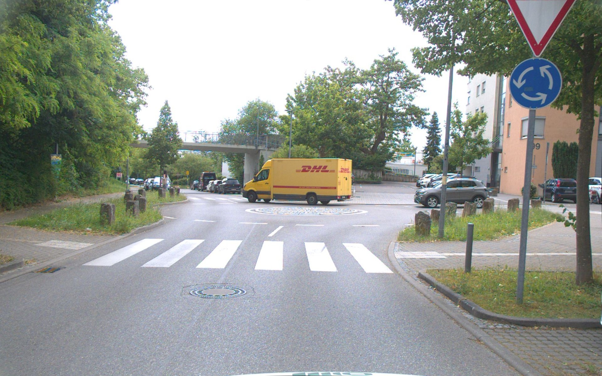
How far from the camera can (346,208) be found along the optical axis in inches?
1069

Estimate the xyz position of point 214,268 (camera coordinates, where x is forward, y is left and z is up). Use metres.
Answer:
(8.84, 1.60, -1.39)

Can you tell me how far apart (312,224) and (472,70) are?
9.64 m

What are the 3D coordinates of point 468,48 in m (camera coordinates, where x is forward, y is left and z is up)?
(7.68, -2.46, 1.98)

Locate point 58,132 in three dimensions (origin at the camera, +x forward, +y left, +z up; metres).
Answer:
(17.99, 8.79, 1.77)

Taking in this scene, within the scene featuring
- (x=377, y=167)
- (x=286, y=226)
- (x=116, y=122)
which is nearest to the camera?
(x=286, y=226)

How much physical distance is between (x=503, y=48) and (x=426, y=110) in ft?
186

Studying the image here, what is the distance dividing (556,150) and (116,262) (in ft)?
118

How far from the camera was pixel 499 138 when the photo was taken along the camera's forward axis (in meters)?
53.9

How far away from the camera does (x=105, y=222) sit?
532 inches

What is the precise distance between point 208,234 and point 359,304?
26.9 feet

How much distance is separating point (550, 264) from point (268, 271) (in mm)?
5479

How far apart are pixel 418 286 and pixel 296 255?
11.5ft

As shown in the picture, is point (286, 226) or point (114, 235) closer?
point (114, 235)

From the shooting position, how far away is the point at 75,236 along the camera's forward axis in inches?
464

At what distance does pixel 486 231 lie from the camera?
1446 centimetres

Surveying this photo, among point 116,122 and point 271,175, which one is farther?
point 271,175

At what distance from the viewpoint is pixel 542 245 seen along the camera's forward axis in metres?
12.3

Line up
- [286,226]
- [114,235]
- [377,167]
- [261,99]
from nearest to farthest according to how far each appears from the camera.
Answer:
[114,235] → [286,226] → [377,167] → [261,99]

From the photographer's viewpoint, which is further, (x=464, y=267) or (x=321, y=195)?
(x=321, y=195)

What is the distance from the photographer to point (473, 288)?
6953 mm

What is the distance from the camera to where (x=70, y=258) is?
930 cm

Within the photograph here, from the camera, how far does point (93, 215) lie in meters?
13.6
